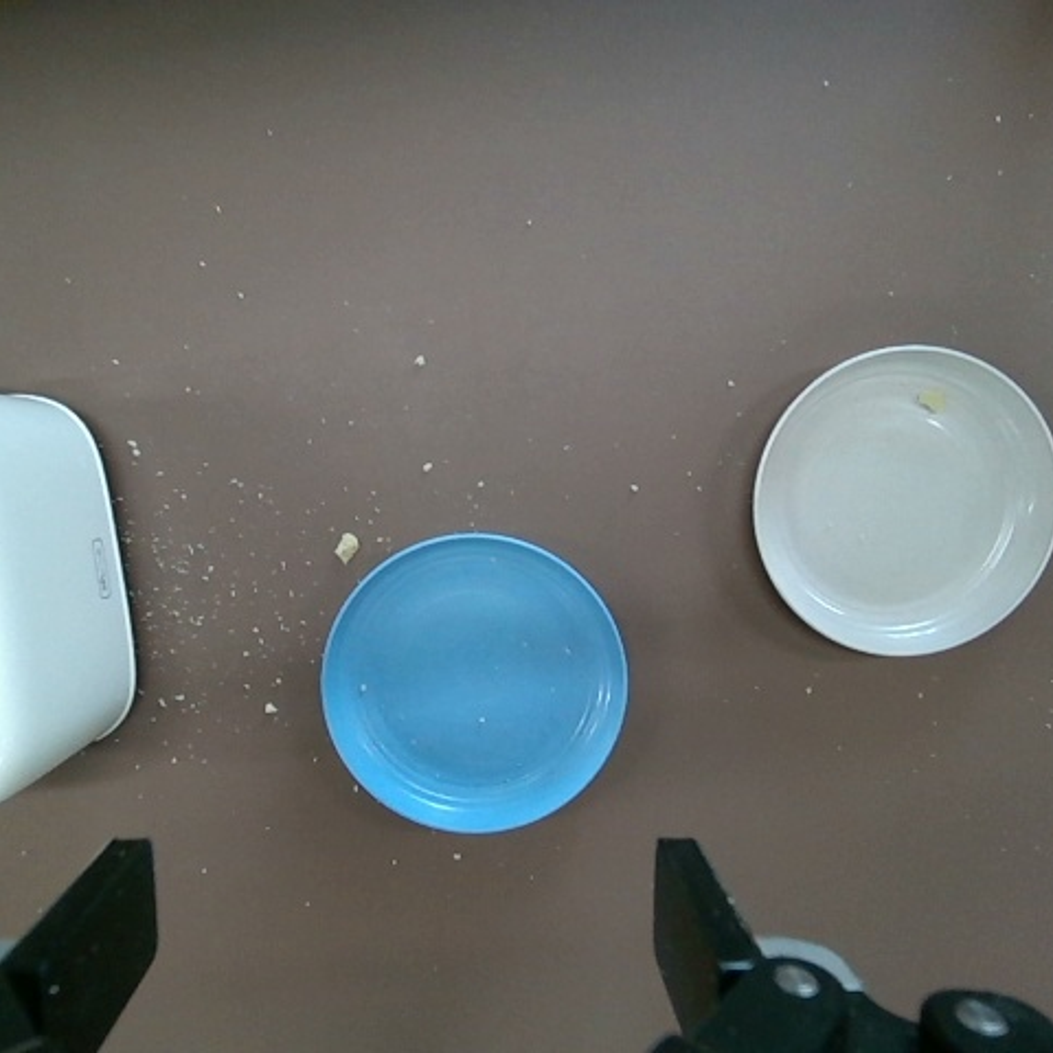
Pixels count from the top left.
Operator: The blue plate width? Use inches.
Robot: 7.7
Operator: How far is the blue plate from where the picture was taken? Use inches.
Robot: 22.3
